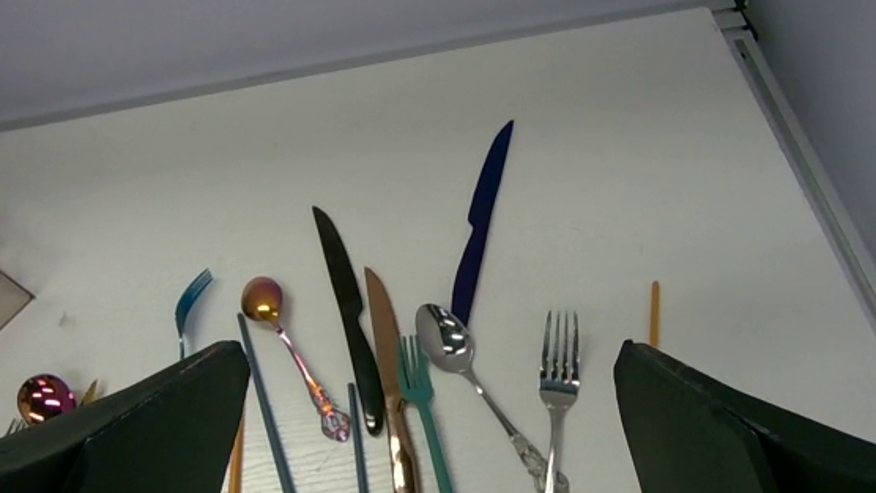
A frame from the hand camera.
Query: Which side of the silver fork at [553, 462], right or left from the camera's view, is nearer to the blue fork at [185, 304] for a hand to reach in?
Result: Left.
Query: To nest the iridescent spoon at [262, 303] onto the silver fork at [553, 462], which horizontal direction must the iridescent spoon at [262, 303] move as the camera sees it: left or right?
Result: Right.
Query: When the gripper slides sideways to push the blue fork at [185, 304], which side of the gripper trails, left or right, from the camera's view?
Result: Right.
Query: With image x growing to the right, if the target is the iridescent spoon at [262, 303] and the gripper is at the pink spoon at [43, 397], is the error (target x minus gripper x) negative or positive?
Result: Positive.
